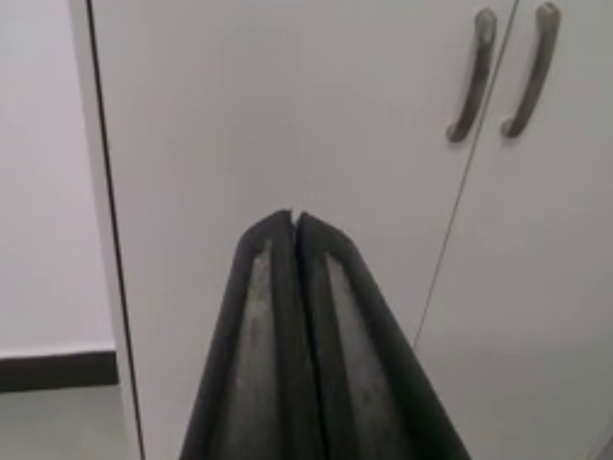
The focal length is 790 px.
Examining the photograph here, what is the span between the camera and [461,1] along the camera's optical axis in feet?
1.669

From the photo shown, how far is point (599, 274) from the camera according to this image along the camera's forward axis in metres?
0.741

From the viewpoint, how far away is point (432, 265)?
688 mm

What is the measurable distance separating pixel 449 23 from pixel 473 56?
35mm

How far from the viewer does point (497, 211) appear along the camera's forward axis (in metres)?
0.655

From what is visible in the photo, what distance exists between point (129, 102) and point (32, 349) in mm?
725

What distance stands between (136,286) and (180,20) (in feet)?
0.755

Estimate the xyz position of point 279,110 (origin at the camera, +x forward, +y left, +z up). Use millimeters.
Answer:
(532, 19, 79)

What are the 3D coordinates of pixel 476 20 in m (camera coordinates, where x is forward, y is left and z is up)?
(0.520, -0.105, 0.131)

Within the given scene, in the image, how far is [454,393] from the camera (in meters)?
0.843

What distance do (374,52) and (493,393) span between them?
1.537 ft

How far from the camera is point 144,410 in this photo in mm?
730

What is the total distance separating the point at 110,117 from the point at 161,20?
2.86 inches

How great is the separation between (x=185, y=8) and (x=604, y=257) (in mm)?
449

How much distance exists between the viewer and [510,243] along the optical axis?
0.686 metres

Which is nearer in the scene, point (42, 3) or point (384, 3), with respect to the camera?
point (384, 3)

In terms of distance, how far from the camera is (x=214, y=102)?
0.513m

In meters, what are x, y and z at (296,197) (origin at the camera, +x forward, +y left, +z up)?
(0.592, 0.009, 0.024)

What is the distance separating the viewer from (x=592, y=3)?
1.753ft

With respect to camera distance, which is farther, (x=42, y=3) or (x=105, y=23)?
(x=42, y=3)
